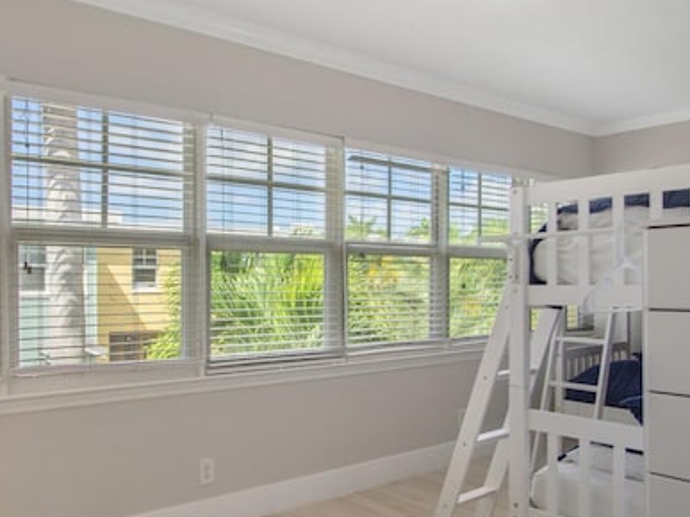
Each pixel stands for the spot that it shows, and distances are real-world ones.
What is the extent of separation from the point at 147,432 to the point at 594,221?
6.32 feet

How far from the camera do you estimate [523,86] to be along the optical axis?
4.01 meters

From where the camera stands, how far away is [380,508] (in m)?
3.03

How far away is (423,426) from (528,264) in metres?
1.71

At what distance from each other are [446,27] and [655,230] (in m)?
1.72

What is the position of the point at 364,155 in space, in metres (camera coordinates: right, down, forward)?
(0.10, -0.57, 3.47)

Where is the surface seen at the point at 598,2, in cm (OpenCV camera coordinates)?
(107, -109, 283)

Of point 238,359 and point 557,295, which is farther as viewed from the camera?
point 238,359

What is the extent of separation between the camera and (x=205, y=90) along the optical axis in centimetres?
279

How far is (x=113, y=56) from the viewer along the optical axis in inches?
98.4

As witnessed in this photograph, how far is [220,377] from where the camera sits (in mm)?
2761

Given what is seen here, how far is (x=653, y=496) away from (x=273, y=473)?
1.77 m

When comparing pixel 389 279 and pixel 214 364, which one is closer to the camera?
pixel 214 364

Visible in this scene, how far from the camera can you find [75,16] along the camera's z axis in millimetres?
2397

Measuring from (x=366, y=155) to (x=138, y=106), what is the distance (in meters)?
1.37

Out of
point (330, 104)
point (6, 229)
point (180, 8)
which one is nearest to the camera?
point (6, 229)

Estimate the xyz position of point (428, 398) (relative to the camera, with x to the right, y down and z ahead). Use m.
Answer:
(0.49, 0.85, 3.76)

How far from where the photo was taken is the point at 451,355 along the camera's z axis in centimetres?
392

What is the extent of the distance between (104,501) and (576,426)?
1820 mm

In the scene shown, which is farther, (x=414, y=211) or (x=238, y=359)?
(x=414, y=211)

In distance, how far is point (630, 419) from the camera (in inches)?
101

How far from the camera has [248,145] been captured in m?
2.96

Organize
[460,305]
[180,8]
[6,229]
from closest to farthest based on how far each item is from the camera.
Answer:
[6,229] < [180,8] < [460,305]
